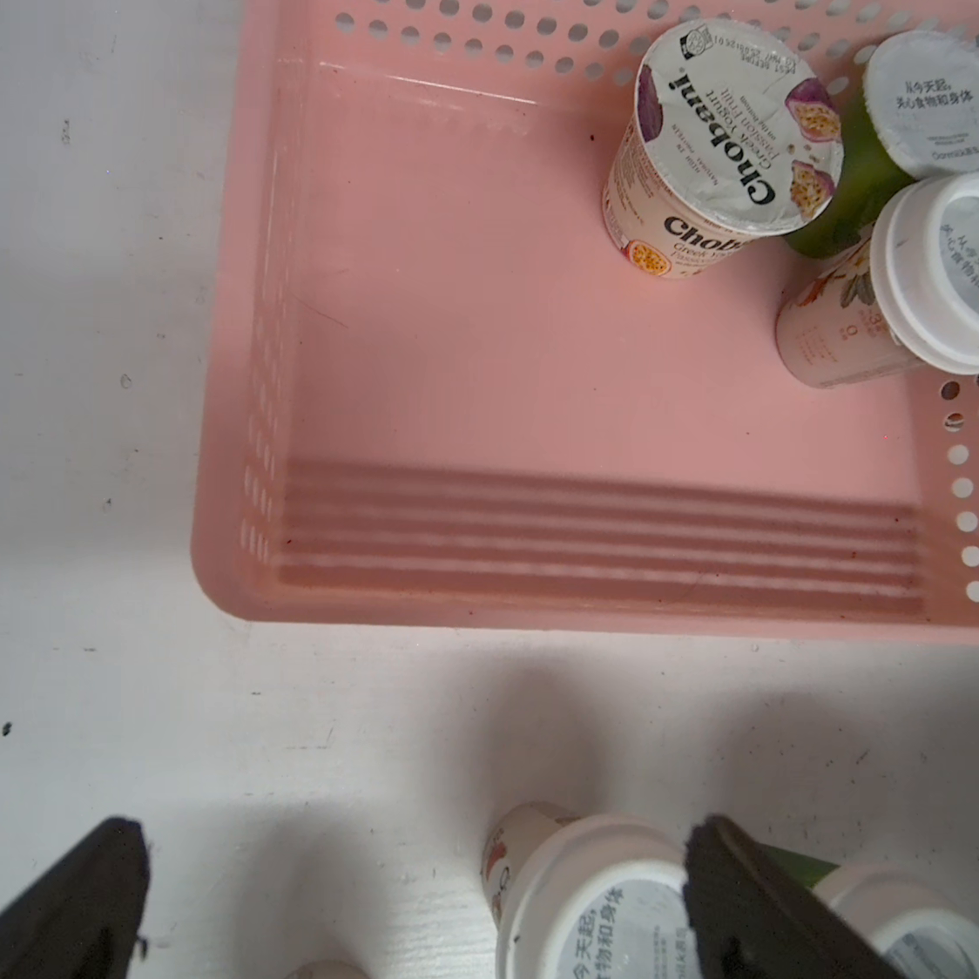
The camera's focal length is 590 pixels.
Would shifting the gripper slightly leftward, as seen by the camera, bring it nearer to the Chobani yogurt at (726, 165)?
A) no
B) yes
A)
Suppose a robot drags the Chobani yogurt a little to the left. Relative to the image, is that toward the centre or away from the centre?
A) away from the centre
B) toward the centre
B)
